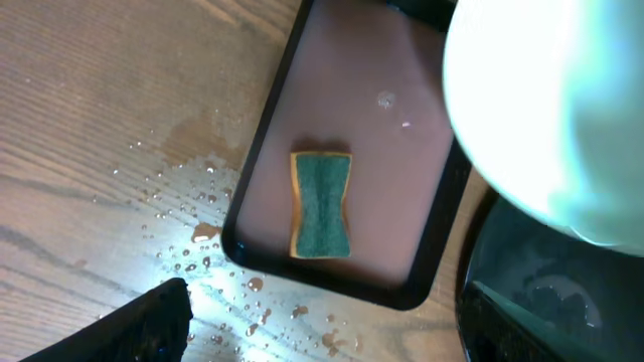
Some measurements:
How would the fingertips need to move, in centimeters along the camera axes x right, y down, z forward, to reach the green sponge? Give x, y, z.
-0.2, -1.4, 18.5
